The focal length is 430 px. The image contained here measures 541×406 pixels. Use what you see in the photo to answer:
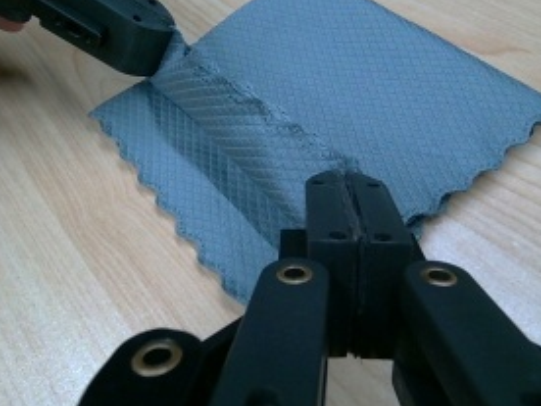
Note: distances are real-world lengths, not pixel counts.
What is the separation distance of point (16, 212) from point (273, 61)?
11.0 centimetres

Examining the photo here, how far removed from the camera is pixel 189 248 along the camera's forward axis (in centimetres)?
13.0

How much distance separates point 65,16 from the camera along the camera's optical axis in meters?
0.14

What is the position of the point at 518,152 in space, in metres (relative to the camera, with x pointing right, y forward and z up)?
(0.083, 0.136, 0.017)

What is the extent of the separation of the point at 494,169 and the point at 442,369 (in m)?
0.10

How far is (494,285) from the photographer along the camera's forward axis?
0.370 feet

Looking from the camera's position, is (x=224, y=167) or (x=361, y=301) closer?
(x=361, y=301)

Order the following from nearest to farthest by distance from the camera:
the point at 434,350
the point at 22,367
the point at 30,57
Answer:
1. the point at 434,350
2. the point at 22,367
3. the point at 30,57

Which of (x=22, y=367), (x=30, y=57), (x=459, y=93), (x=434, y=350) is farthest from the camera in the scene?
(x=30, y=57)

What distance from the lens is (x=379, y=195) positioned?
8.9 centimetres

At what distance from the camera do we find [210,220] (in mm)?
128

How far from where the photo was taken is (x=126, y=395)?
5.2cm

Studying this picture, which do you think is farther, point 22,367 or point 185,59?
point 185,59

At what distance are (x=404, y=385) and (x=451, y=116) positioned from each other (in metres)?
0.10

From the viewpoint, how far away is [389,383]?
0.343 ft

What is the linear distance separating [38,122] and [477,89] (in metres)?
0.17

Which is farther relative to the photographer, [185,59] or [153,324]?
[185,59]

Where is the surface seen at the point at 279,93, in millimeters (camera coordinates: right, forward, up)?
(4, 163, 42)

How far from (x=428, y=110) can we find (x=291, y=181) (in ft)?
0.19

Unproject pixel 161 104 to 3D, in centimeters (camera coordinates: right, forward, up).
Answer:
(-4.2, 17.1, 3.9)

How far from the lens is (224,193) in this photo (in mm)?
135

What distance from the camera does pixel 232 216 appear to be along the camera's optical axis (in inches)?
5.01

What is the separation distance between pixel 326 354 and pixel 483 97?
12.1 cm
